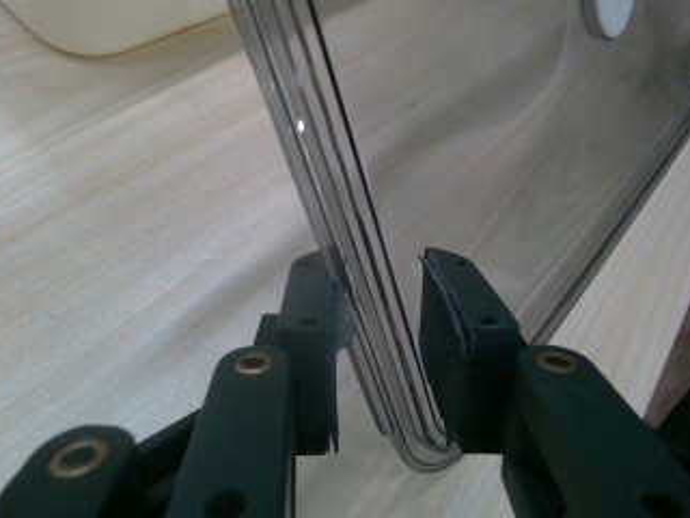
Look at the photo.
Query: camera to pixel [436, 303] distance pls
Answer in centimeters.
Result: 8.7
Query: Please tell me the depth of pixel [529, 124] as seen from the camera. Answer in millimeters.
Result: 215
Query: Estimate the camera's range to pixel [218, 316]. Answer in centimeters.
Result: 15.2
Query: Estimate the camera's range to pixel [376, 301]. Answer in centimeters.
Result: 8.7
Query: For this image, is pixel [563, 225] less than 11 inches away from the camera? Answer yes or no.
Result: yes
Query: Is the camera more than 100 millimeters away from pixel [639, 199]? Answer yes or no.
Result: yes
